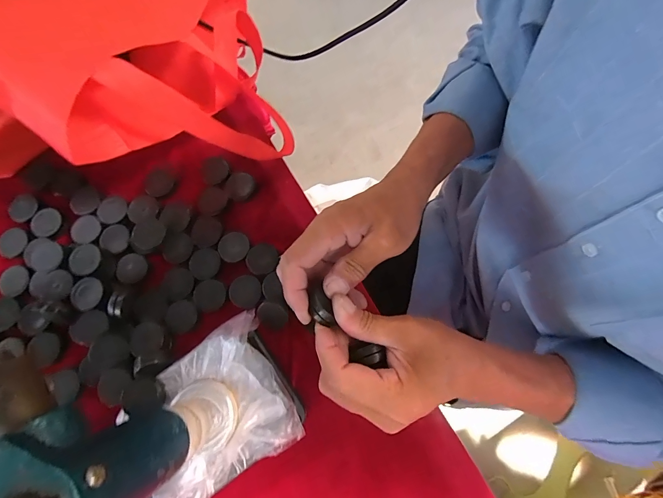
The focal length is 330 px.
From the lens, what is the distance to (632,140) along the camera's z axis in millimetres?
196

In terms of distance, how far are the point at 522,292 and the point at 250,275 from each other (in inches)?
11.17

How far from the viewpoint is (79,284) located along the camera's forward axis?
0.329 m

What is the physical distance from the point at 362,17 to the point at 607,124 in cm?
207.5

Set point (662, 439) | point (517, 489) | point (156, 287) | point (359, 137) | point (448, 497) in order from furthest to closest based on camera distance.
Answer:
point (359, 137) → point (517, 489) → point (156, 287) → point (448, 497) → point (662, 439)

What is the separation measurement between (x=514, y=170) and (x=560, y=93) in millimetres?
80

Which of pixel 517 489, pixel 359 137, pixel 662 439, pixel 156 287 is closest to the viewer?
pixel 662 439

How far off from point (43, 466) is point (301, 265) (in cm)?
15.5

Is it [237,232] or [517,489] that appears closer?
[237,232]

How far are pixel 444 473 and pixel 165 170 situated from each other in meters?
0.420

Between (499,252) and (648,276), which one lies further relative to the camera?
(499,252)

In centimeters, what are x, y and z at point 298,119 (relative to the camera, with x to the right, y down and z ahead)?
(-13.0, -50.8, 130.5)

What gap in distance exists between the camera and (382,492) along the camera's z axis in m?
0.300

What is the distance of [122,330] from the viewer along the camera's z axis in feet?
1.045

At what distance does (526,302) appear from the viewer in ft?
1.125

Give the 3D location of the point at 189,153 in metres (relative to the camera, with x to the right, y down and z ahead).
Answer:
(-0.161, -0.108, 0.374)

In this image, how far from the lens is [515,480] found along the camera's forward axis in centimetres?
93.0

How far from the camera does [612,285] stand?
23.4 cm

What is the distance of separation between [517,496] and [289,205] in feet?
3.458

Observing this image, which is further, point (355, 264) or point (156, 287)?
point (156, 287)

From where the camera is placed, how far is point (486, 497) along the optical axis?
0.297 metres

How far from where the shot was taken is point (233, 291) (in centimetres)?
34.0

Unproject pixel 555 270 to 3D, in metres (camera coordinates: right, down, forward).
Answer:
(0.196, 0.019, 0.289)
